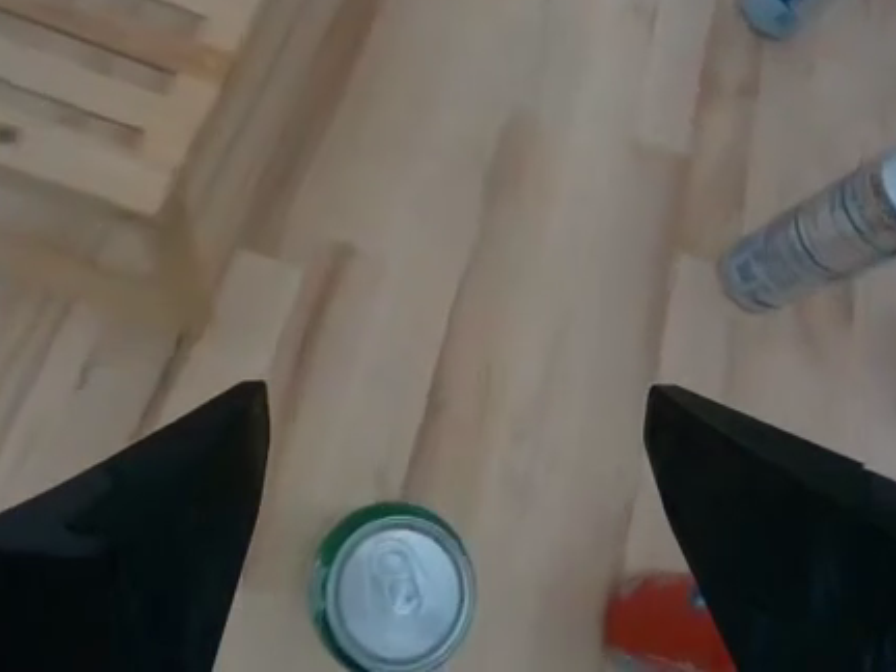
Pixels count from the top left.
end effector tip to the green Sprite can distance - 0.159 m
